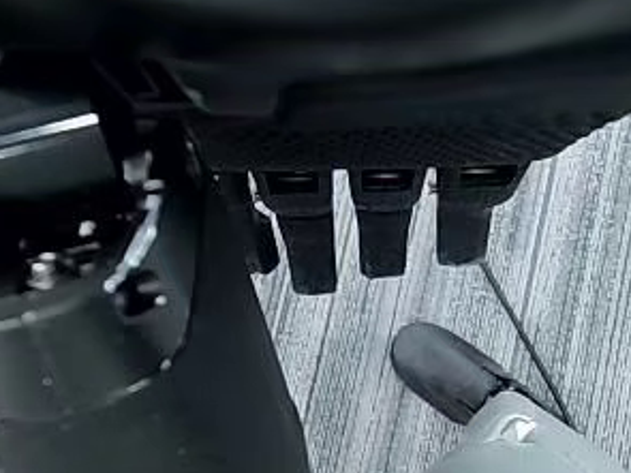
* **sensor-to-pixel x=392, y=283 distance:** 62.6 cm
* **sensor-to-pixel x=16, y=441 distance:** 6.3 cm
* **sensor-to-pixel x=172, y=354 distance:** 6.5 cm
